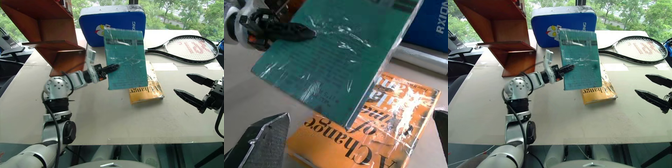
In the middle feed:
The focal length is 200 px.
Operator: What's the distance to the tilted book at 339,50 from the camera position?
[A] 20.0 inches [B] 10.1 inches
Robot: B
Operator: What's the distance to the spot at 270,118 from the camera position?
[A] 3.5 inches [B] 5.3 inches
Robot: A
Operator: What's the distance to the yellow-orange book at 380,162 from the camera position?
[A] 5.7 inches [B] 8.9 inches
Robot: B
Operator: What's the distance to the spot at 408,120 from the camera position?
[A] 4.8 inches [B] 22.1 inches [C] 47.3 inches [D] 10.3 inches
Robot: D
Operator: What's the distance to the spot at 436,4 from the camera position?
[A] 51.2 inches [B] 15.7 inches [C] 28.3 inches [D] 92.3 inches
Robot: B
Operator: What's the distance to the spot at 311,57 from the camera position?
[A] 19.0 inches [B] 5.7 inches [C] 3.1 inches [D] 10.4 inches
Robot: D
